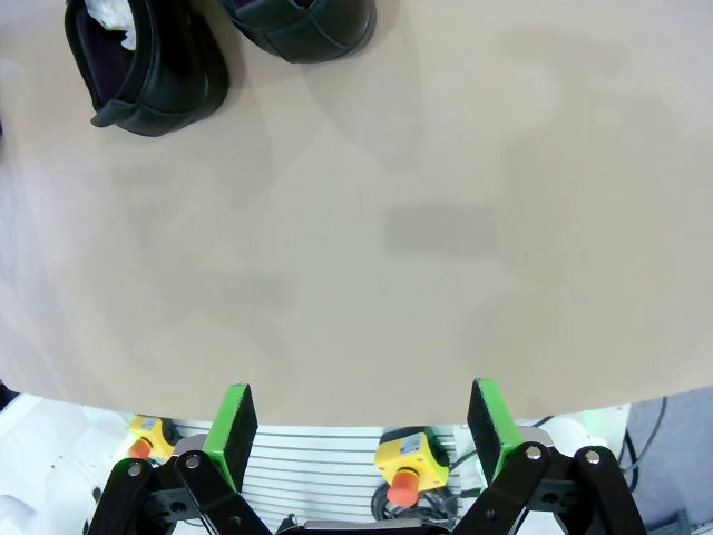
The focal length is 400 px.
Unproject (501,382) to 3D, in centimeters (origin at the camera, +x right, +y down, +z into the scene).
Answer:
(11.6, 8.6, 30.2)

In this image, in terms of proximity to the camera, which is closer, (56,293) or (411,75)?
(411,75)

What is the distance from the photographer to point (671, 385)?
0.865ft

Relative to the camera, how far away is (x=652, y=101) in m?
0.190

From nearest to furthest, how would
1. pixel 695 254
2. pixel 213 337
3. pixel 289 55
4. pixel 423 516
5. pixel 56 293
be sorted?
1. pixel 289 55
2. pixel 695 254
3. pixel 213 337
4. pixel 56 293
5. pixel 423 516

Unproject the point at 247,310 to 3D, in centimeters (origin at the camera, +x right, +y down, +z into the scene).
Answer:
(-9.2, 2.9, 33.2)

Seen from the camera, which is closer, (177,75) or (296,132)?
(177,75)

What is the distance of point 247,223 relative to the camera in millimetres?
297

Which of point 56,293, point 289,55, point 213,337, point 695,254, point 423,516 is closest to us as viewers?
point 289,55

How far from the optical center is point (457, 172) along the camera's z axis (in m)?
0.245

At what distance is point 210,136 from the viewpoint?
274mm

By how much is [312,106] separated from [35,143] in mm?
328

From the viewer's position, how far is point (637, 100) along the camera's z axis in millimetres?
193

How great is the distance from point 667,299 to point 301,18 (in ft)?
0.985

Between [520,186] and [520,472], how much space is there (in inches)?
7.83

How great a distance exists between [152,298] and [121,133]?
0.159m

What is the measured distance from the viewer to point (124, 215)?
1.069ft

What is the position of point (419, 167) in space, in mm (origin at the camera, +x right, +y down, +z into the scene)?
(40, -69, 250)

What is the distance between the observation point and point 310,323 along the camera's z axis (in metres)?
0.322

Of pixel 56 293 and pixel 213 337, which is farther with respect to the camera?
pixel 56 293

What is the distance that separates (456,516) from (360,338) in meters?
0.449

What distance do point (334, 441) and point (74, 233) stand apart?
0.458m

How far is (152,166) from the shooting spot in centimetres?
29.7
